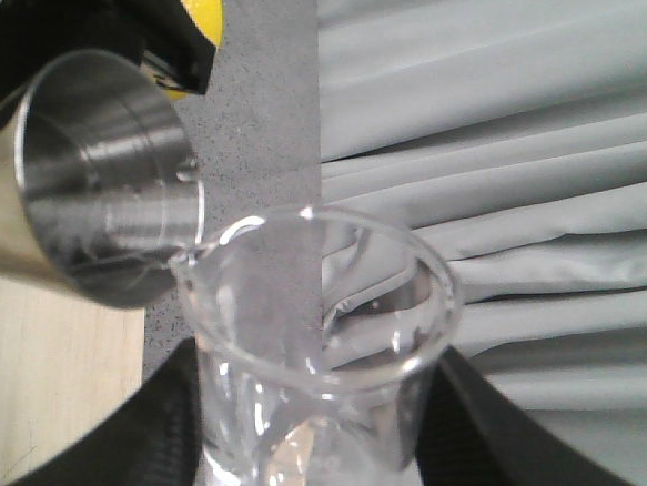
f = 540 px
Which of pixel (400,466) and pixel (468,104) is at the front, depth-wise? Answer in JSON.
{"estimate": "pixel (400,466)"}
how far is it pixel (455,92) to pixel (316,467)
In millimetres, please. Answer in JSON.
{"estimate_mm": 561}
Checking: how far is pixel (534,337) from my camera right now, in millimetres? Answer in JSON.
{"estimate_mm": 505}
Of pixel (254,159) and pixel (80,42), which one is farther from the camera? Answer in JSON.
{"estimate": "pixel (254,159)"}
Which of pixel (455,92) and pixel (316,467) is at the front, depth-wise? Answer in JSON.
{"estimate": "pixel (316,467)"}
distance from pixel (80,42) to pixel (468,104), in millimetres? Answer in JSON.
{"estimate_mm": 541}
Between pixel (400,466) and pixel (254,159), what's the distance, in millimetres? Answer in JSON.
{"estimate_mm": 397}
